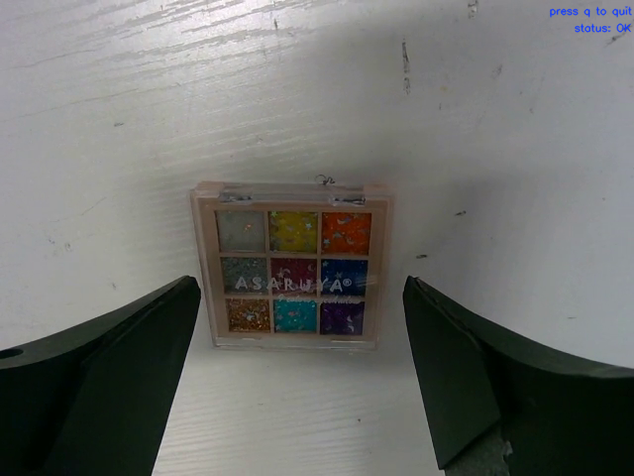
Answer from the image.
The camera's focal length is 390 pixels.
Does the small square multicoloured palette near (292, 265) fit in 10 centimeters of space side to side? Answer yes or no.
Yes.
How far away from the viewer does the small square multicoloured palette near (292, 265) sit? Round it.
About 15 centimeters.
